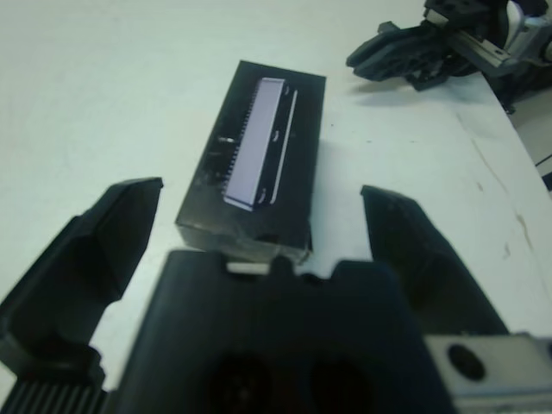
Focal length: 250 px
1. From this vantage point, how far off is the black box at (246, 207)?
approx. 11.5 centimetres
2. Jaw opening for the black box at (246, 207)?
approx. 5.6 centimetres
